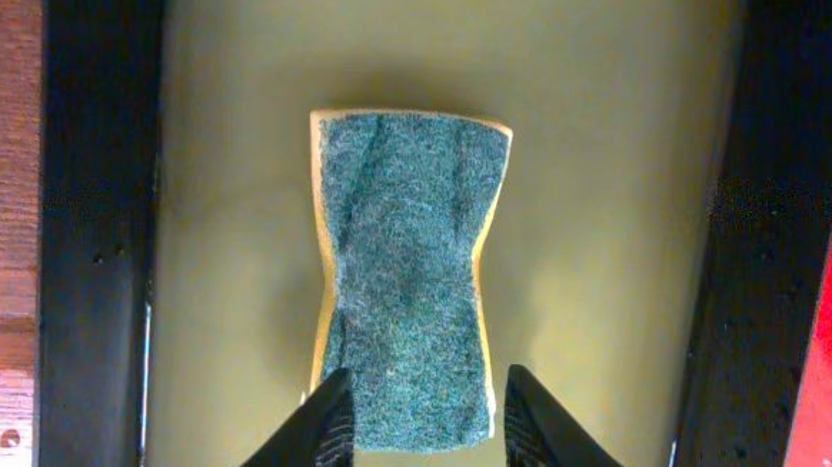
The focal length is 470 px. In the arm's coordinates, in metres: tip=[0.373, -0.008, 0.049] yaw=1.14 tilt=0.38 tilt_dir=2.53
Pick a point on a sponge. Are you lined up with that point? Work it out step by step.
Sponge: at (408, 164)
Where the gripper would land: (421, 346)
Gap right in the image ≈ -0.003 m
Gap up in the image ≈ 0.048 m
Image right, in the arm's axes = (cos(yaw), sin(yaw)) = (cos(1.14), sin(1.14)) = (0.418, 0.909)
Image up, in the arm's axes = (-sin(yaw), cos(yaw)) = (-0.909, 0.418)
Move = gap right × image right + gap up × image up = -0.003 × (0.418, 0.909) + 0.048 × (-0.909, 0.418) = (-0.045, 0.017) m
Goal = tip + move = (0.373, -0.008) + (-0.045, 0.017) = (0.328, 0.009) m
Distance to move = √((-0.045)² + 0.017²) = 0.048 m
Lined up (within 0.02 m)? 0.048 ≥ 0.02, so no
